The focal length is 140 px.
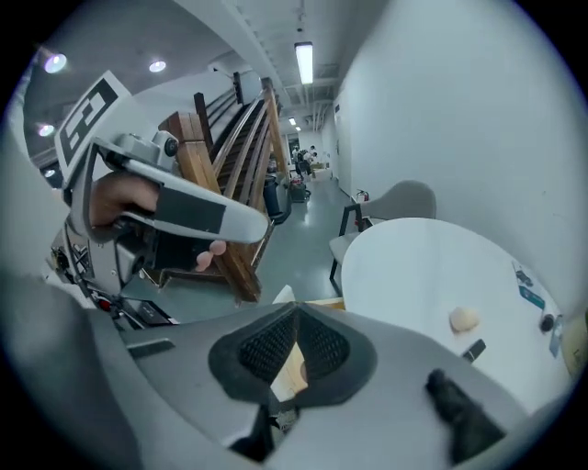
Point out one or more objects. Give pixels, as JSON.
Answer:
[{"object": "sponge", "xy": [464, 318]}]

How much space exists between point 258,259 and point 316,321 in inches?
57.35

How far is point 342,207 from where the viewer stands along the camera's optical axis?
2.432 metres

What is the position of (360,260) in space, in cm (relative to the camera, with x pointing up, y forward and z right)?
(-6.0, 30.1, 14.4)

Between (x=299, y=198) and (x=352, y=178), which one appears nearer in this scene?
(x=352, y=178)

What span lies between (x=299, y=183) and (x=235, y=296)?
91.67 inches

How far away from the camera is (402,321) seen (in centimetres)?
17.0

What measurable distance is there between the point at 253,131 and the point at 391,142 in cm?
132.9

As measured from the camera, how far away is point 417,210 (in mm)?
613

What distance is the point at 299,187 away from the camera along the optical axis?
268.7 cm

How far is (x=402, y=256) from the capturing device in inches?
11.07

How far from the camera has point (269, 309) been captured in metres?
0.096

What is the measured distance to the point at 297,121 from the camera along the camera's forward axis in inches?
134.68

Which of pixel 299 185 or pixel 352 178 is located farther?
pixel 299 185

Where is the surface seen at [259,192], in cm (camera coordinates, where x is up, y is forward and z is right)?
(51.5, 162.8, -46.8)

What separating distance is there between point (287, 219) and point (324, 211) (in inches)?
26.46

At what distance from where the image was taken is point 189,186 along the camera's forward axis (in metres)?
0.070

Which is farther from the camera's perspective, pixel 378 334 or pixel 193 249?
pixel 193 249
